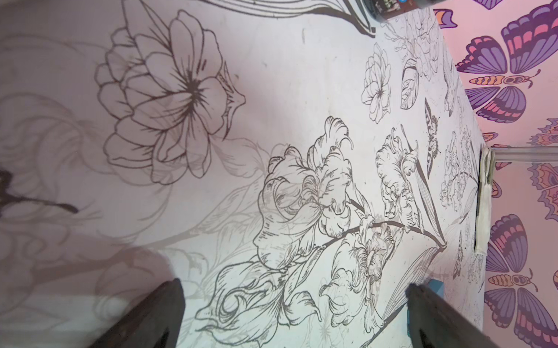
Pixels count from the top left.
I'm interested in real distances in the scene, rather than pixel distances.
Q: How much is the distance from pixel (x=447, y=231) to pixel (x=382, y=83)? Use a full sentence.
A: As the crow flies, pixel (x=447, y=231) to pixel (x=382, y=83) is 29.7 centimeters.
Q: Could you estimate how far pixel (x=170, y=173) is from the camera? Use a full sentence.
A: Pixel (x=170, y=173) appears at a camera distance of 9.8 centimeters.
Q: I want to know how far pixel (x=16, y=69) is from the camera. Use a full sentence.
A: The depth at pixel (x=16, y=69) is 7.0 centimeters.
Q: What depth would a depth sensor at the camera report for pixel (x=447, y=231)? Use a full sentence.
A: Measured from the camera, pixel (x=447, y=231) is 38.1 centimeters away.
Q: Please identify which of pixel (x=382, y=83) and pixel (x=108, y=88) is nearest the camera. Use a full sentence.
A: Of pixel (x=108, y=88) and pixel (x=382, y=83), the one nearer the lens is pixel (x=108, y=88).
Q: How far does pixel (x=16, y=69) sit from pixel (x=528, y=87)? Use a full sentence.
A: Pixel (x=16, y=69) lies at a distance from pixel (x=528, y=87) of about 68.6 centimeters.
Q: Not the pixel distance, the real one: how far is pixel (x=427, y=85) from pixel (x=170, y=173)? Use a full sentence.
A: The estimated distance from pixel (x=170, y=173) to pixel (x=427, y=85) is 32.2 centimeters.
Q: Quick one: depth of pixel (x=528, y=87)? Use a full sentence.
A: Pixel (x=528, y=87) has a depth from the camera of 43.7 centimeters.
